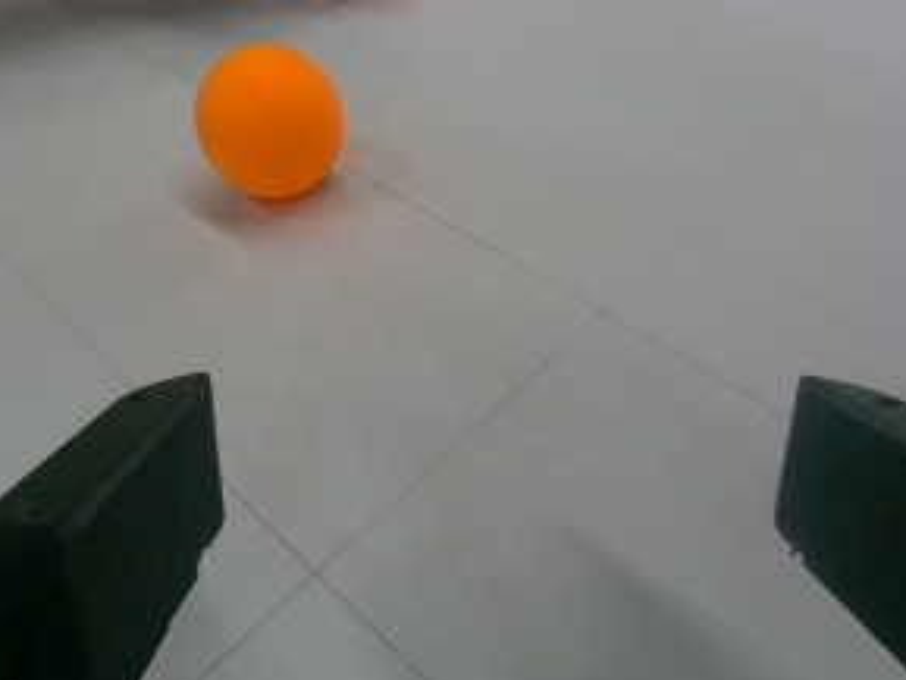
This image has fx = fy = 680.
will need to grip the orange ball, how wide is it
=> About 38 mm, judging by the image.
